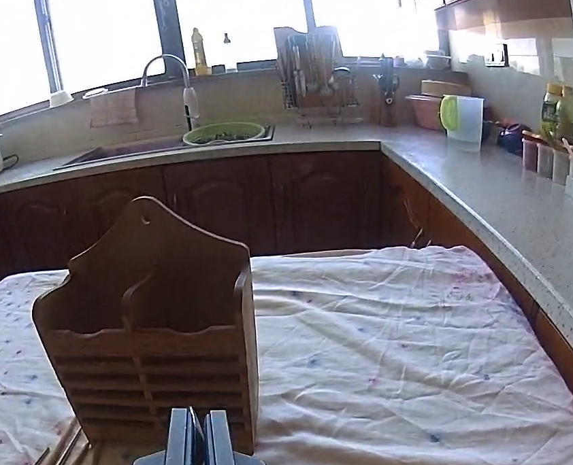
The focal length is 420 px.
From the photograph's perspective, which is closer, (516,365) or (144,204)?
(144,204)

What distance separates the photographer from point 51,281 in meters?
0.574

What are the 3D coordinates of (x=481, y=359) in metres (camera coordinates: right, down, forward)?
(0.200, 0.114, 0.375)

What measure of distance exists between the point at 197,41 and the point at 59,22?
0.818 m

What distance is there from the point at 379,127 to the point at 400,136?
0.238 metres

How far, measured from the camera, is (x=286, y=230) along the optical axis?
138.8cm

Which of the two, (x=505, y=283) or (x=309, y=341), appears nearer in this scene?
(x=309, y=341)

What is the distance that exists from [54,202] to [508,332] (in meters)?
1.432

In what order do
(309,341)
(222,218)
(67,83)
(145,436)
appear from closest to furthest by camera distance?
(145,436), (309,341), (222,218), (67,83)

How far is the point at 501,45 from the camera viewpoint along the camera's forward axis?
133.6 cm

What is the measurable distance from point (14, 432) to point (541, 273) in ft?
1.921

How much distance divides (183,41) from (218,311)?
6.134 ft

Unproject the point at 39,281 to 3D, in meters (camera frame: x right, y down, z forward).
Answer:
(-0.386, 0.068, 0.577)

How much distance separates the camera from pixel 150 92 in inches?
68.03

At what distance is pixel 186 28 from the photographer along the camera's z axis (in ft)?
5.948

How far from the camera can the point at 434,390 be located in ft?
1.118

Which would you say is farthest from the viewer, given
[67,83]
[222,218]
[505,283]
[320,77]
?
[67,83]

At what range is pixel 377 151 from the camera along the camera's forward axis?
4.240 feet

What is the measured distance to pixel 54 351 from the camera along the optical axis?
0.820 feet

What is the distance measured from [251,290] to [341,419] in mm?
135

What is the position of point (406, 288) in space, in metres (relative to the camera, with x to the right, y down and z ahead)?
(0.152, 0.064, 0.510)

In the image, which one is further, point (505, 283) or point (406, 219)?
point (406, 219)

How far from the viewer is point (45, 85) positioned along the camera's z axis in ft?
6.135
